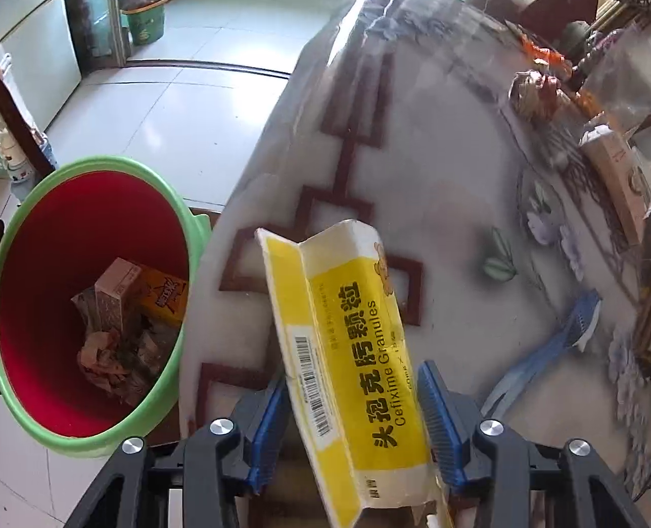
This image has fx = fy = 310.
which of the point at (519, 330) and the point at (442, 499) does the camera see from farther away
point at (519, 330)
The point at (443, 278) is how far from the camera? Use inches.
6.6
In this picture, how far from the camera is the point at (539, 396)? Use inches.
6.1
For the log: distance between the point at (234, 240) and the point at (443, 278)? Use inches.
4.5
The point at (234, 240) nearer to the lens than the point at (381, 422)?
no
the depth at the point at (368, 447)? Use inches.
3.8
